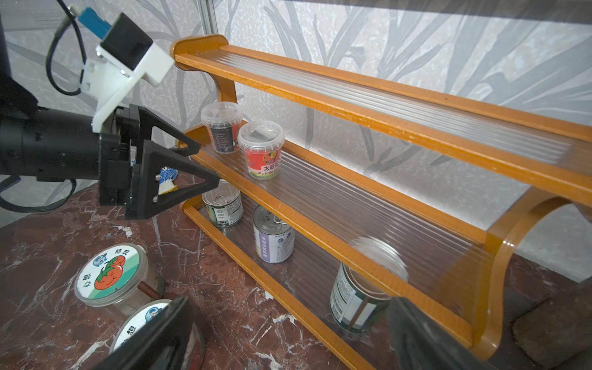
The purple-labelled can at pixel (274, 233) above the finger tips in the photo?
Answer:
Yes.
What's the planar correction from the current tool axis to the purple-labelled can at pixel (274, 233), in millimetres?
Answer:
You'd move 26 millimetres to the left and 123 millimetres down.
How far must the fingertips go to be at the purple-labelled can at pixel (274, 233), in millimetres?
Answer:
I'd put it at 239 millimetres.
